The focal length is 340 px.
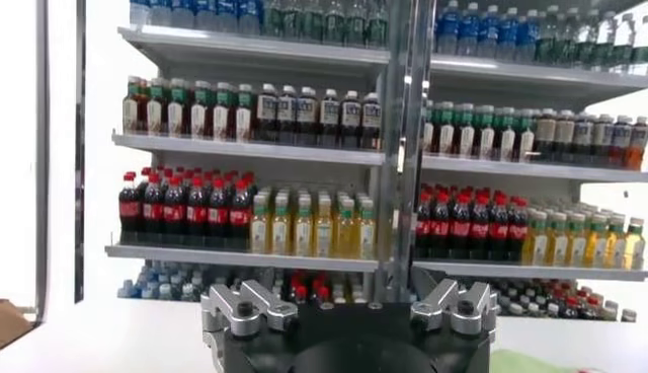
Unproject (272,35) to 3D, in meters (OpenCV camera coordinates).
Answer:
(-0.175, -0.531, 1.137)

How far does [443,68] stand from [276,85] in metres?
0.651

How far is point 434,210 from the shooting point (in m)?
1.158

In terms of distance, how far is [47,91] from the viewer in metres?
1.645

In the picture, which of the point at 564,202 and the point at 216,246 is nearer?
the point at 216,246

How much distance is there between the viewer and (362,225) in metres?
1.132

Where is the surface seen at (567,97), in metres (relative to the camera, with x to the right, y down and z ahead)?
(1.063, -0.410, 1.445)

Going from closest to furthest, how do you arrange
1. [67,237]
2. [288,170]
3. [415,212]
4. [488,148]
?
[415,212]
[488,148]
[288,170]
[67,237]

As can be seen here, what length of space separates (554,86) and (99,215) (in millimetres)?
2140

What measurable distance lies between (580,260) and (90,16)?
2323 millimetres

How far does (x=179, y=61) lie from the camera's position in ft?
4.342

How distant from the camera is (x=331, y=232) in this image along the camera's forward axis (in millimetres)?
1134

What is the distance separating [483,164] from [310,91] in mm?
639

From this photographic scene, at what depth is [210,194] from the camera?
3.645ft

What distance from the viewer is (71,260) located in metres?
1.739

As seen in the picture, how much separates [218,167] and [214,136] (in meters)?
0.329

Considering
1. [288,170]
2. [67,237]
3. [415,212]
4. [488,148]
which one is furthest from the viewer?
[67,237]

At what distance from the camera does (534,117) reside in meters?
1.187

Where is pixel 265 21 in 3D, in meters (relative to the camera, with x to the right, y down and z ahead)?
(-0.196, -0.570, 1.118)

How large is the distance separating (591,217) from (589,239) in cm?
8.3

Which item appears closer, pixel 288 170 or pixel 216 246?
pixel 216 246

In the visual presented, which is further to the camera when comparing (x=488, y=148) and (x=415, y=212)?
(x=488, y=148)

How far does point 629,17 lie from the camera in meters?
1.227
